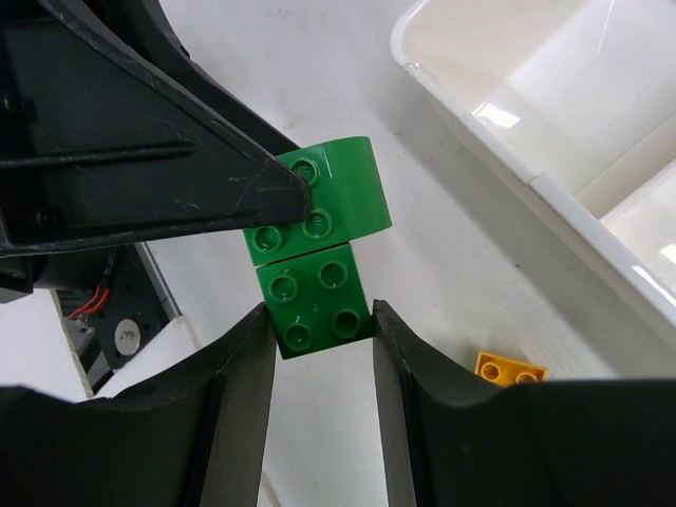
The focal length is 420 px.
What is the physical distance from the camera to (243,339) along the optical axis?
0.105 meters

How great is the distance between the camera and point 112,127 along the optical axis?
0.370 ft

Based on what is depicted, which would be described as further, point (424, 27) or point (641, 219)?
point (641, 219)

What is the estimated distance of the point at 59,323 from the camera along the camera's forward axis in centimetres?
39.4

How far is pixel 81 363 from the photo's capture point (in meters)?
0.376

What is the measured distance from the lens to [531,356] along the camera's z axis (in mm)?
221

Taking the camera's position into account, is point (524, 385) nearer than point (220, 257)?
Yes

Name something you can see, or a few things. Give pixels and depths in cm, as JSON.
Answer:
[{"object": "darker green square brick", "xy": [317, 306], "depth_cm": 13.1}, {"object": "rounded green brick", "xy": [327, 195], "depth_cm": 12.7}, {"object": "yellow brick", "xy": [510, 369], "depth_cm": 19.9}]

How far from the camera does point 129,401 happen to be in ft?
0.209

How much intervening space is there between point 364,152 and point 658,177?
0.516ft

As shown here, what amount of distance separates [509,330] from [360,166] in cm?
14.5

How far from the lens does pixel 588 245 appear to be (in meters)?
0.134

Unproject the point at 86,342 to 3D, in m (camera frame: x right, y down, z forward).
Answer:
(-0.231, 0.079, 0.376)

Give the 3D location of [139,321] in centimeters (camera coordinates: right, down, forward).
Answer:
(-16.4, 5.4, 34.1)

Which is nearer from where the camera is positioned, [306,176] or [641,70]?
[306,176]

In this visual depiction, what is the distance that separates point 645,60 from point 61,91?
0.258 metres

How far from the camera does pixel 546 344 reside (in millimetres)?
218

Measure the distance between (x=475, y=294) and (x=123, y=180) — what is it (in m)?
0.188
